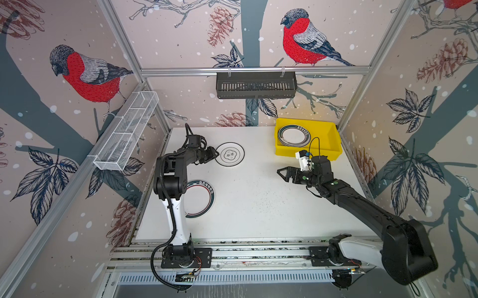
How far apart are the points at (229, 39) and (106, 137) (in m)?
0.696
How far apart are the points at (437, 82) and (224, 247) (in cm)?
100.9
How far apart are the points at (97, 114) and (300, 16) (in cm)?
95.5
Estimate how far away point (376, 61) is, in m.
0.915
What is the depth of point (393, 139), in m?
0.818
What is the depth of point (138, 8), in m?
0.774
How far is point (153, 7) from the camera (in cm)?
77.7
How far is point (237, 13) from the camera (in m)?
0.807
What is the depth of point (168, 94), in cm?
109.6
